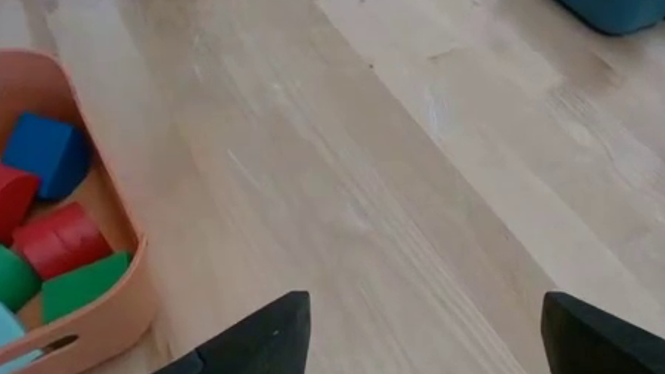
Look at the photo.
Need the left-right offset of the blue block at pixel (x=48, y=150) wrt the fingertips. (Unit: metres) Roughly is fine. Reply in plain English.

Estimate: 0.18 metres left.

In the wrist camera image, what side-to-side and up-down translation aligns the tool tip with the grey-blue plastic bin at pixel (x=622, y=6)? (Unit: metres) Roughly is fine. Reply in plain English.

Correction is 0.18 metres right and 0.09 metres up.

